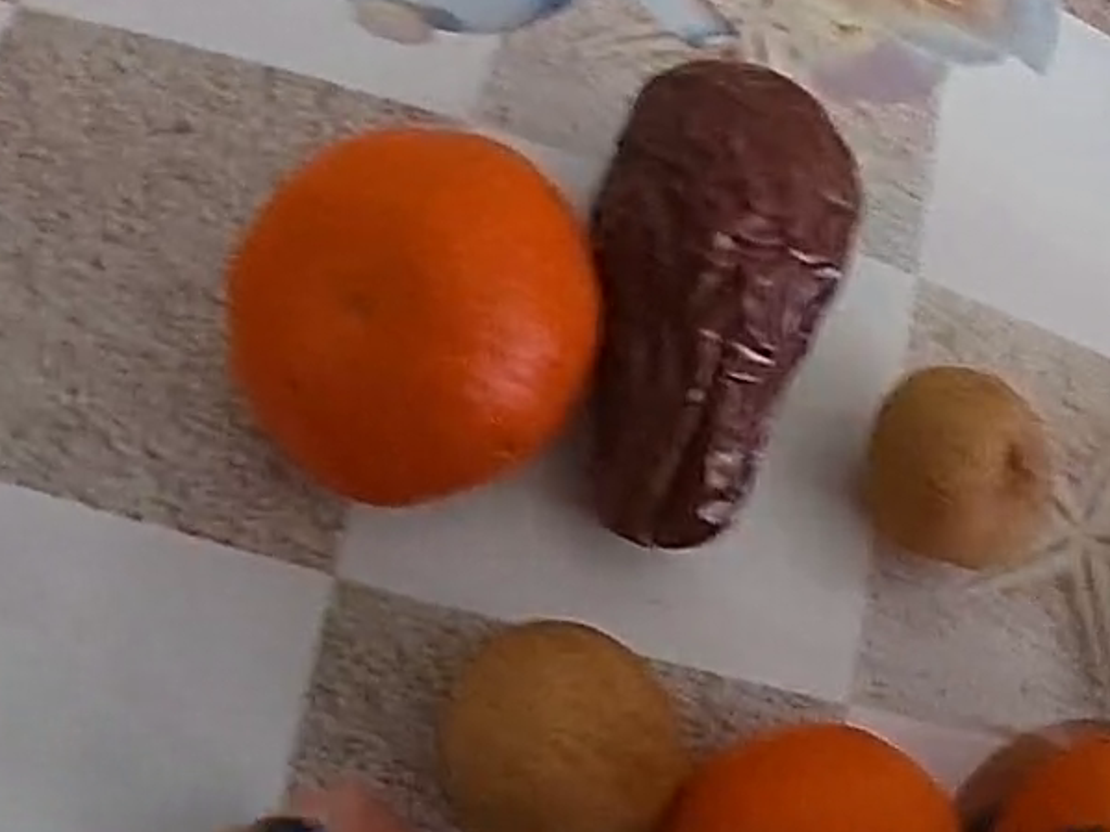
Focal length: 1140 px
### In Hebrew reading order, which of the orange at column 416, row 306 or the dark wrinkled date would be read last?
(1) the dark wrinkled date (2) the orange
2

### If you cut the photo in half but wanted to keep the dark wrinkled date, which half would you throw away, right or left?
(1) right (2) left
2

